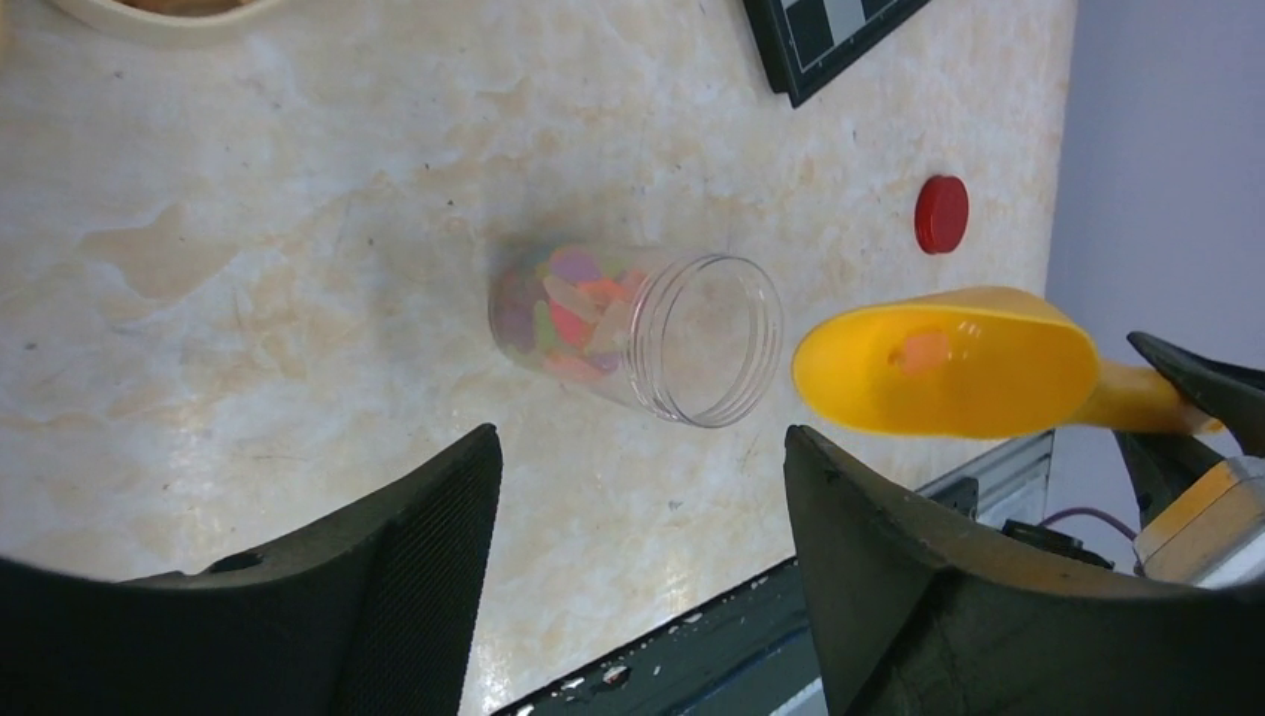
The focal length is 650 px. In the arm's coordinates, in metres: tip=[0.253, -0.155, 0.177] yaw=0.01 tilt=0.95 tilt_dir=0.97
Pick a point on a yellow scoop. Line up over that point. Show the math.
Yellow scoop: pixel (964, 364)
Where the gripper would land: (403, 361)
Offset right in the picture ≈ 0.134 m
Offset up in the picture ≈ 0.007 m
Picture right, in the arm's axes = (cos(yaw), sin(yaw)) = (cos(0.01), sin(0.01)) = (1.000, 0.010)
Picture up, in the arm's axes = (-sin(yaw), cos(yaw)) = (-0.010, 1.000)
Move = offset right · picture right + offset up · picture up = 0.134 · (1.000, 0.010) + 0.007 · (-0.010, 1.000) = (0.134, 0.008) m
Goal = tip + move = (0.253, -0.155) + (0.134, 0.008) = (0.387, -0.147) m
Distance to move = √(0.134² + 0.008²) = 0.134 m
Lined up before moving (within 0.02 m)? 0.134 ≥ 0.02, so no
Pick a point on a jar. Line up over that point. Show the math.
Jar: pixel (648, 324)
Where the gripper would land: (403, 361)
Offset right in the picture ≈ 0.048 m
Offset up in the picture ≈ 0.021 m
Picture right, in the arm's axes = (cos(yaw), sin(yaw)) = (cos(0.01), sin(0.01)) = (1.000, 0.010)
Picture up, in the arm's axes = (-sin(yaw), cos(yaw)) = (-0.010, 1.000)
Move = offset right · picture right + offset up · picture up = 0.048 · (1.000, 0.010) + 0.021 · (-0.010, 1.000) = (0.048, 0.021) m
Goal = tip + move = (0.253, -0.155) + (0.048, 0.021) = (0.301, -0.134) m
Distance to move = √(0.048² + 0.021²) = 0.052 m
Lined up before moving (within 0.02 m)? 0.052 ≥ 0.02, so no
